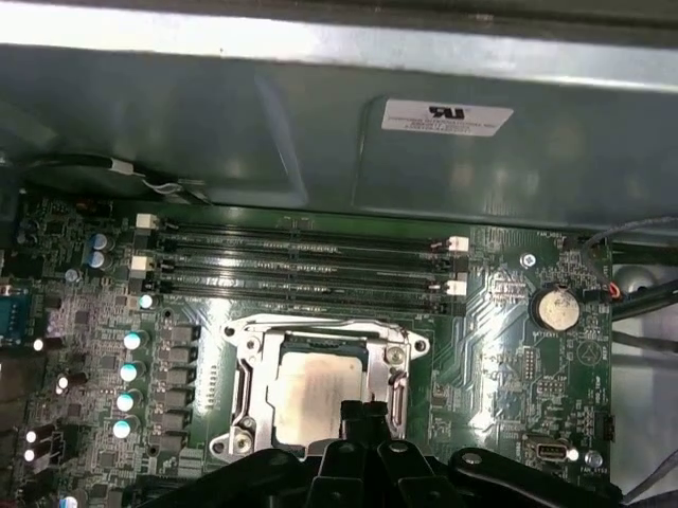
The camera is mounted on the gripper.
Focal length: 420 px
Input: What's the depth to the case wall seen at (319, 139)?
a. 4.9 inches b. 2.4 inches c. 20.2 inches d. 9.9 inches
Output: a
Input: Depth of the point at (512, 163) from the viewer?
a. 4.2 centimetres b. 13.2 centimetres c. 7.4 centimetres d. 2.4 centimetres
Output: b
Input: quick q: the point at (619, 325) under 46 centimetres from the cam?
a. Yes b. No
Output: a
